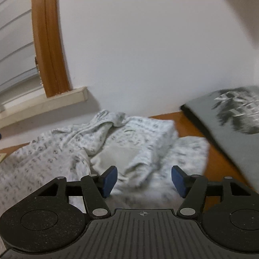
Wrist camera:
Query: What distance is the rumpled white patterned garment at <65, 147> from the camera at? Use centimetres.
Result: 30.7 cm.
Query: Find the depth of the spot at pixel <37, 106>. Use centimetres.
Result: 31.8 cm.
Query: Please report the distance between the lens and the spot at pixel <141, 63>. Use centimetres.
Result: 33.6 cm.
